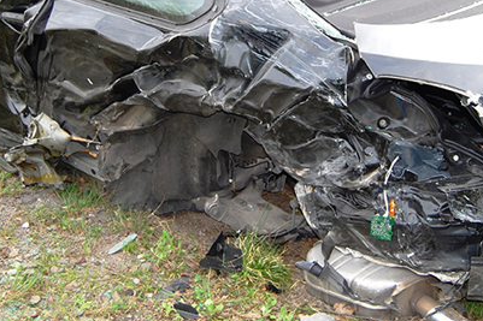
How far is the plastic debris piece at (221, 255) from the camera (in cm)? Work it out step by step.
Edge pixels: (199, 262), (242, 262)
Physical size ≈ 17.5 cm
Size in the image = 242 - 199 = 43 px
Focal length ≈ 700 px
Distance = focal length * physical size / size in the image = 700 * 17.5 / 43 = 284.9 cm
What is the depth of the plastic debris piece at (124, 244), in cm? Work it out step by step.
Edge pixels: (108, 254), (136, 234)
Physical size ≈ 15.2 cm
Size in the image = sqrt((136 - 108)^2 + (254 - 234)^2) = 34 px
Distance = focal length * physical size / size in the image = 700 * 15.2 / 34 = 312.9 cm
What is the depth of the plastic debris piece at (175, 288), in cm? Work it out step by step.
Edge pixels: (155, 297), (190, 278)
Physical size ≈ 15.5 cm
Size in the image = sqrt((190 - 155)^2 + (297 - 278)^2) = 40 px
Distance = focal length * physical size / size in the image = 700 * 15.5 / 40 = 271.2 cm
